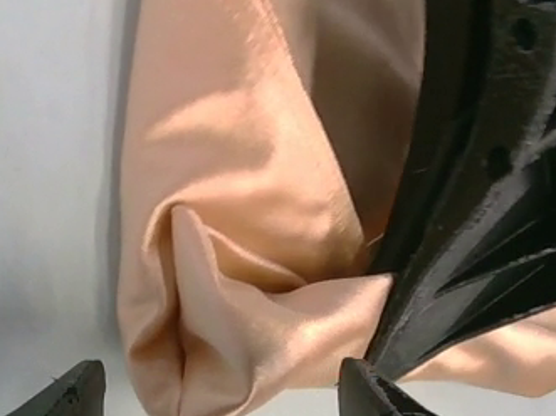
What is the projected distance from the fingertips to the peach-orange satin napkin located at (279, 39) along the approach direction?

0.08 meters.

